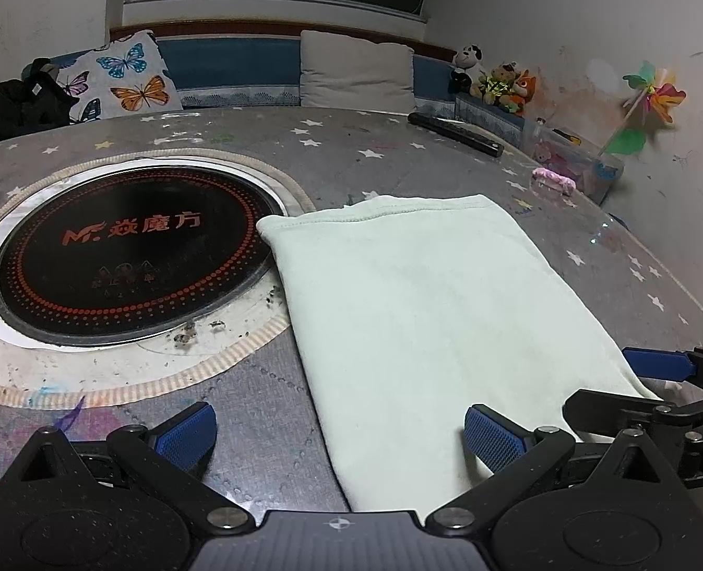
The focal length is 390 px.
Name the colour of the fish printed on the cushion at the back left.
The cushion has butterflies printed on it rather than fish, including a blue one and an orange one.
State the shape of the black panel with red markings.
The black panel with red markings is round.
Which lies at a shorter distance from the camera: the black round induction cooktop at (129, 253) or point (650, 454)?
Point (650, 454)
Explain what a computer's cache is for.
A cache keeps frequently used data close at hand so the computer can get to it faster.
Tell me how far it is between the black round induction cooktop at (129, 253) and the pale green folded garment at (417, 300). A rough figure will do.
~0.19 metres
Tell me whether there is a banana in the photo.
No, there is no banana in the photo.
Between point (266, 255) and the black remote at (452, 133), which is nearer the lens?
Point (266, 255)
